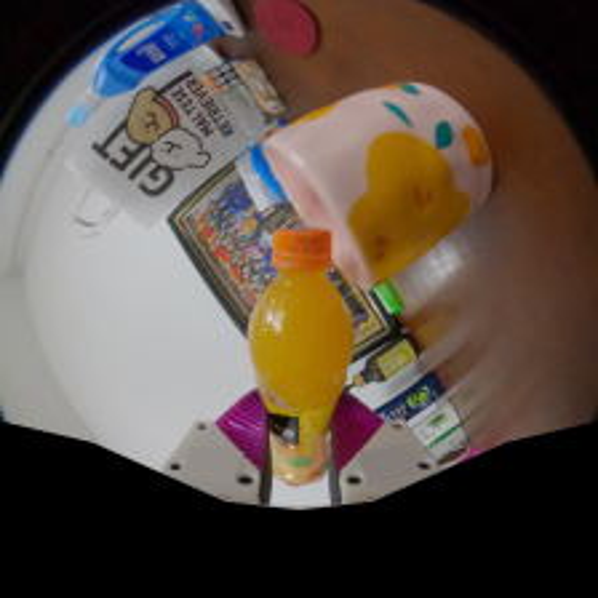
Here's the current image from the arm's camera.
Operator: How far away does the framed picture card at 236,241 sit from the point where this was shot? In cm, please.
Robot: 56.7
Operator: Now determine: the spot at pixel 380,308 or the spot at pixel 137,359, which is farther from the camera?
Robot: spot at pixel 137,359
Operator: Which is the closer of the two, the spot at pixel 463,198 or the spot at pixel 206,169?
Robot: spot at pixel 463,198
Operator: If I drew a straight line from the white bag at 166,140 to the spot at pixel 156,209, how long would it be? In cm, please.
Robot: 16.7
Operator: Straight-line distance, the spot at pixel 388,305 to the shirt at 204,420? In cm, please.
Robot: can't see any shirt
